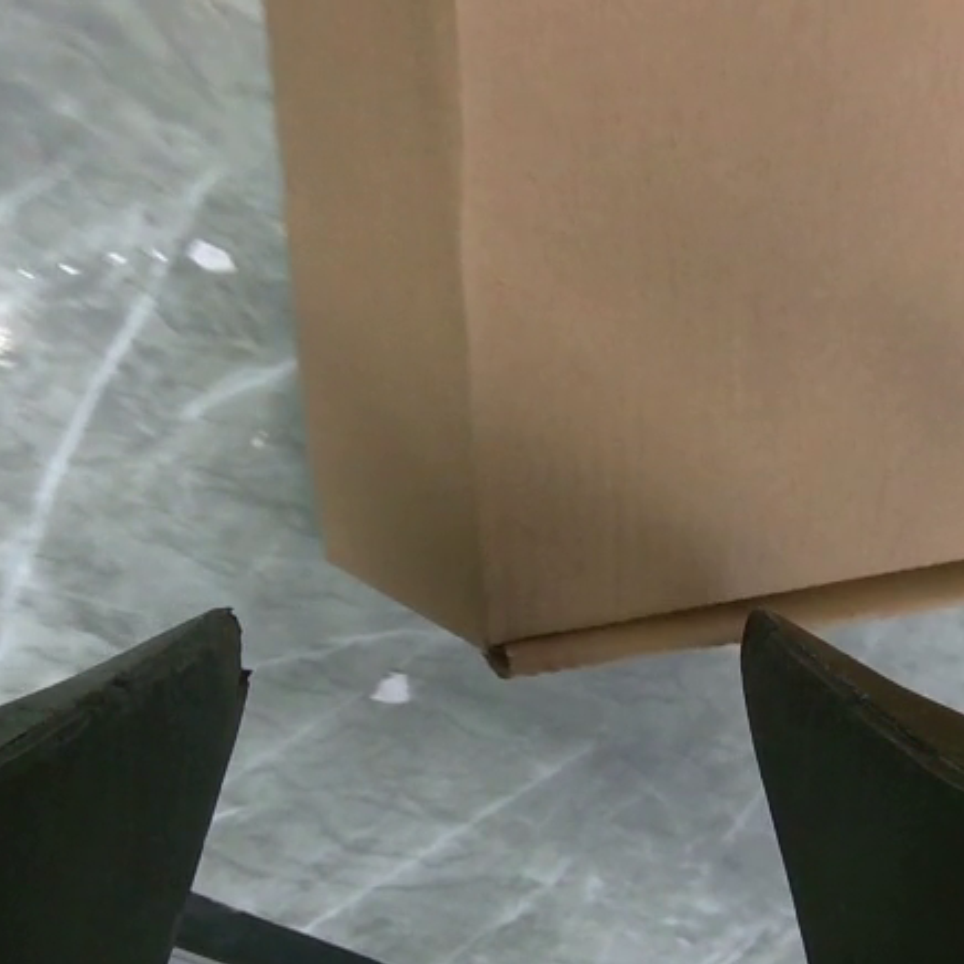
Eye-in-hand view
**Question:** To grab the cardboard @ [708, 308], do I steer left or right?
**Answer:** right

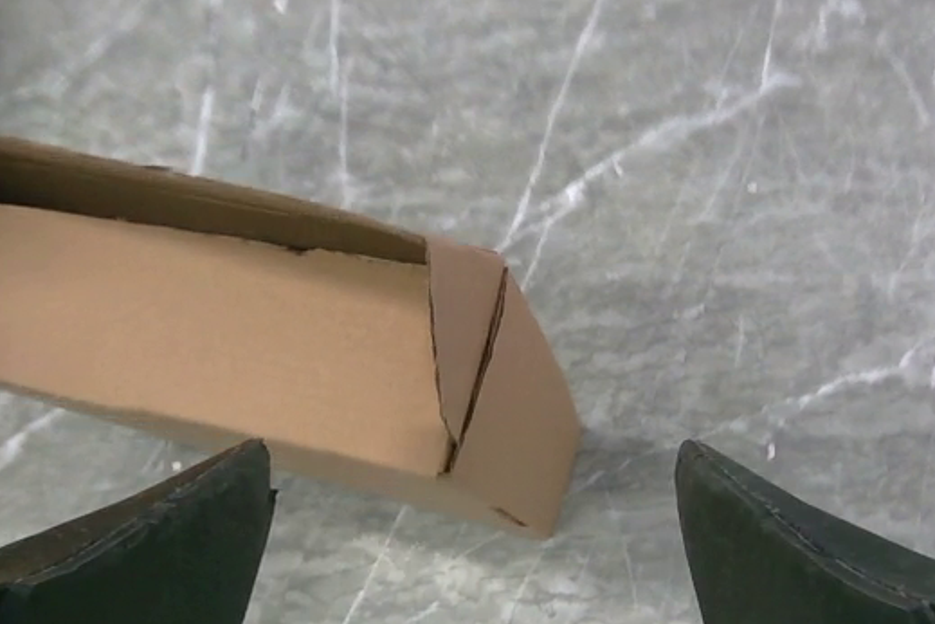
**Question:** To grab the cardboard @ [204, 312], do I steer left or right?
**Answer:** left

